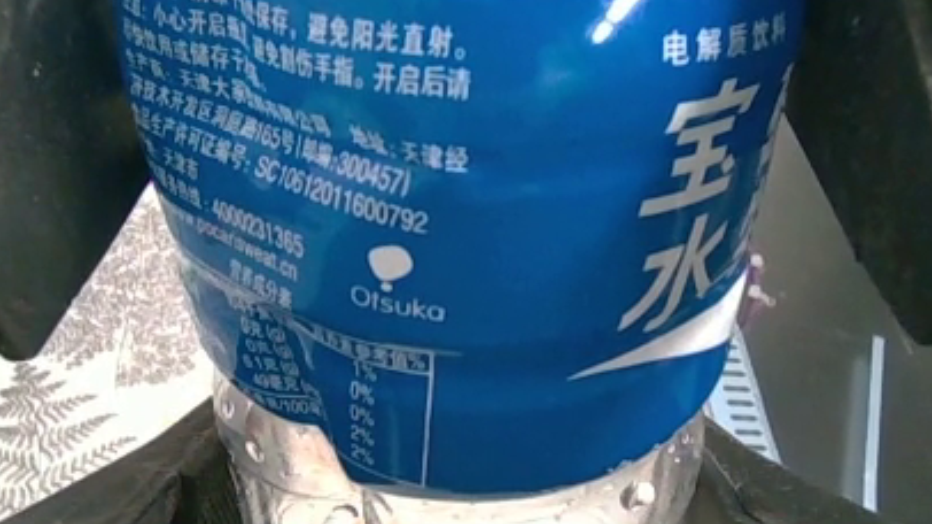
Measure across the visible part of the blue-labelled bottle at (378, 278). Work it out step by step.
Physical size: about 5.2 cm
Edge pixels: (182, 278), (744, 278)
Size in pixels = 744 - 182 = 562 px
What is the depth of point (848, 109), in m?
0.071
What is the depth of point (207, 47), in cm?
7.0
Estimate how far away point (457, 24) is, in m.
0.060
